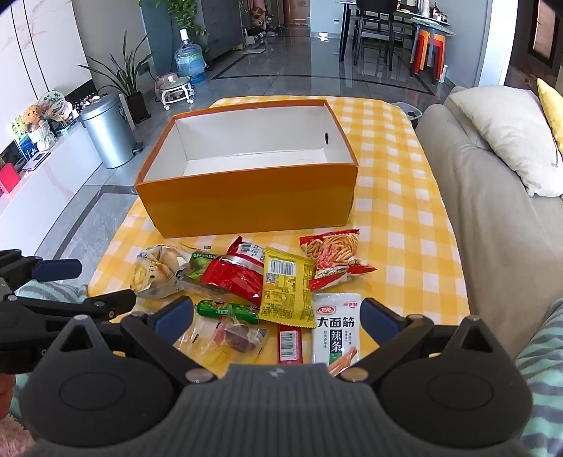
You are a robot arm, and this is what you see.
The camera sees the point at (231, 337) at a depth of 26.3 cm.
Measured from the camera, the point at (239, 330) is 26.5 cm away.
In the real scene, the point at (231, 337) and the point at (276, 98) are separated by 69.0 cm, point to point.
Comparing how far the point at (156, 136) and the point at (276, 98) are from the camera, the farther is the point at (156, 136).
